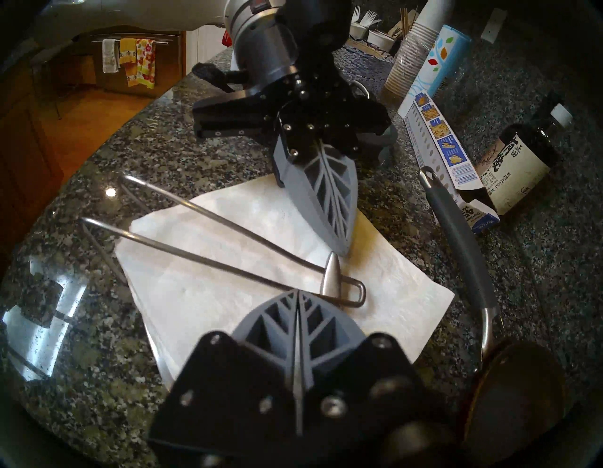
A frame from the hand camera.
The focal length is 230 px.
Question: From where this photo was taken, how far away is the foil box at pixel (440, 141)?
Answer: The depth is 31.2 cm.

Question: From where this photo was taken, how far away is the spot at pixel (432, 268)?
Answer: The depth is 24.4 cm.

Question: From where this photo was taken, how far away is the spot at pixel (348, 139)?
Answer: The depth is 17.2 cm.

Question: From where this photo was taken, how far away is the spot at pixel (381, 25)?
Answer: The depth is 73.0 cm.

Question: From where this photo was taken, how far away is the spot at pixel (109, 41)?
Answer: The depth is 127.4 cm.

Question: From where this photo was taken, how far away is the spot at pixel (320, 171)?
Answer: The depth is 15.4 cm.

